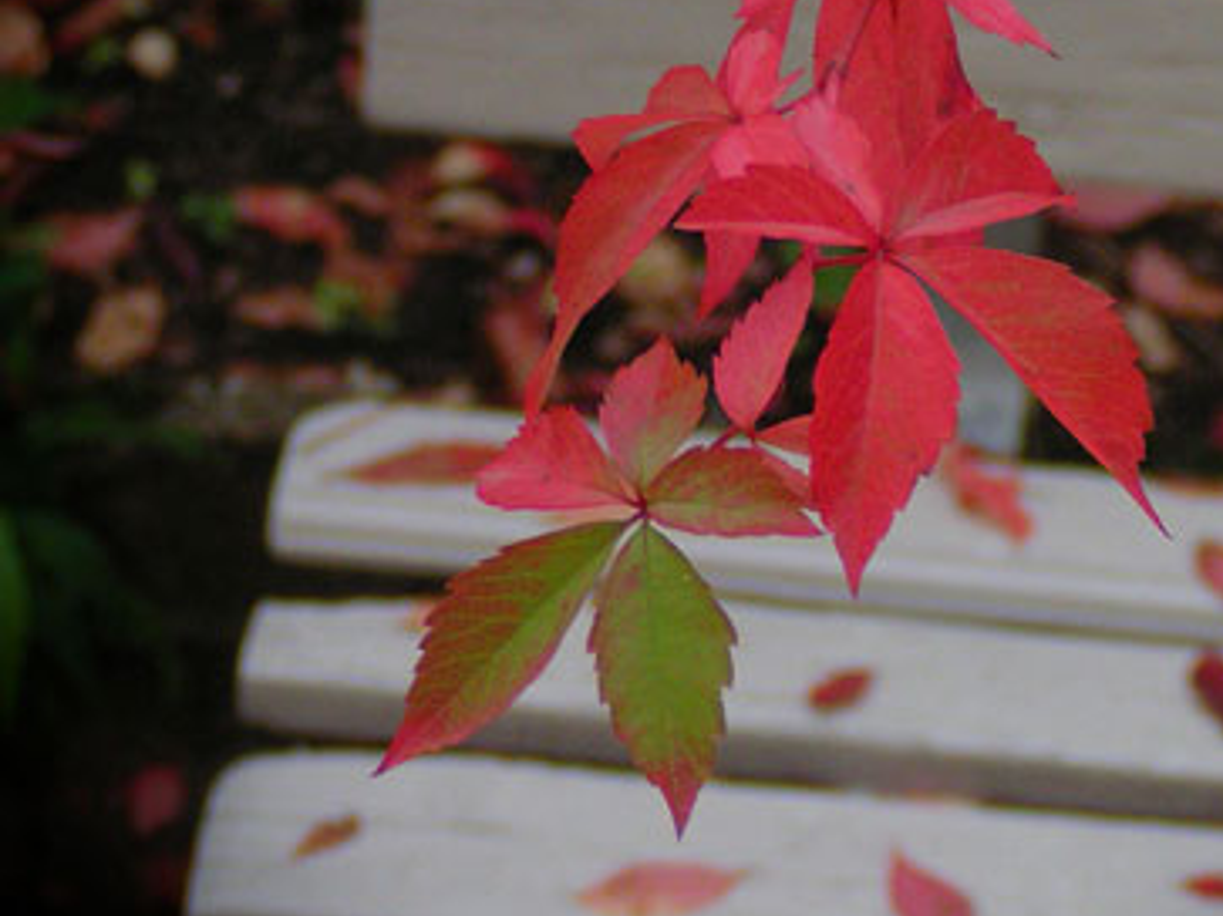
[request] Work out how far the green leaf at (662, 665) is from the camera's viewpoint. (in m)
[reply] The camera is 0.387 m from the green leaf at (662, 665).
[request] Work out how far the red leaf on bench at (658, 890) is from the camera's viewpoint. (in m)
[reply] The camera is 0.692 m from the red leaf on bench at (658, 890).
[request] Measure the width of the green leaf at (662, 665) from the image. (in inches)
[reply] About 0.9 in, judging by the image.
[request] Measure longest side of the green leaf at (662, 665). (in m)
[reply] Probably 0.055 m.
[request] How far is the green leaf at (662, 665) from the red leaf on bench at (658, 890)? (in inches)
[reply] 13.4 in or so.
